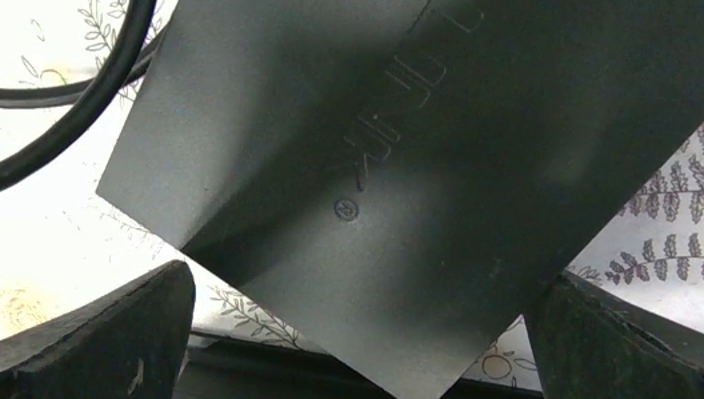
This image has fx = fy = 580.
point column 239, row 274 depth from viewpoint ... 14.2 centimetres
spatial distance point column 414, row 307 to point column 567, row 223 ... 3.9 centimetres
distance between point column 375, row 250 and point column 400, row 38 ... 4.7 centimetres
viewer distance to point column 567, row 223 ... 11.8 centimetres
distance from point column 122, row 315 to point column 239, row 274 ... 3.9 centimetres
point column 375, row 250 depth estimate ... 13.1 centimetres
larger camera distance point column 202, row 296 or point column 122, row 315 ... point column 202, row 296
